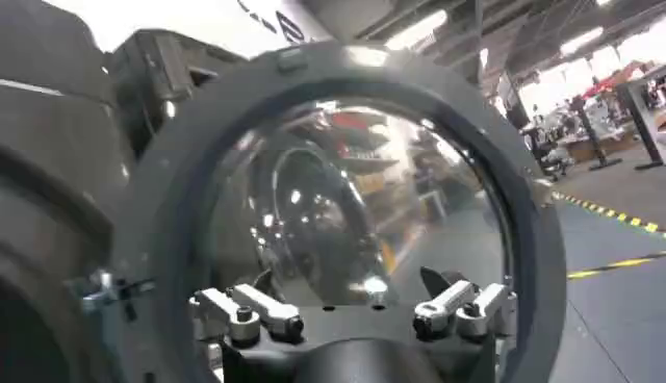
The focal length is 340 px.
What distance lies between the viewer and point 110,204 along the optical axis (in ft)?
1.336

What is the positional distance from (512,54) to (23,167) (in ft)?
29.906

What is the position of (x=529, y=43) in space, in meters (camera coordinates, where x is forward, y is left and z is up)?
(7.520, -4.309, 3.370)

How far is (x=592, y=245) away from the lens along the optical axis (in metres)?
1.841

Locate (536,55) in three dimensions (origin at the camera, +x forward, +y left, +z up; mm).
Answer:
(7437, -4421, 3060)

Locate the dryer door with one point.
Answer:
(167,197)

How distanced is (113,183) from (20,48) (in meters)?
0.174

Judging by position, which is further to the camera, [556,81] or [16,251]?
[556,81]

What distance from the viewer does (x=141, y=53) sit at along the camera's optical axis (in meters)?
0.555

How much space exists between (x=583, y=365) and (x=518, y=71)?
8.193 metres

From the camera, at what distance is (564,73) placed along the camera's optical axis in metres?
7.074

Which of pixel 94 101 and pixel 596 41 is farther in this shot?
pixel 596 41

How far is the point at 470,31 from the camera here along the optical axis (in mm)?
7363

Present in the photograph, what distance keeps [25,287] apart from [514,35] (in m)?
9.324

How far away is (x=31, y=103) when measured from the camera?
0.372 m

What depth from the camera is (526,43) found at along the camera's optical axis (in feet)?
24.783

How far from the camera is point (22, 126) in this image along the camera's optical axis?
355 millimetres

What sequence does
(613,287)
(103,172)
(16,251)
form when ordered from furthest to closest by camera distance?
1. (613,287)
2. (103,172)
3. (16,251)
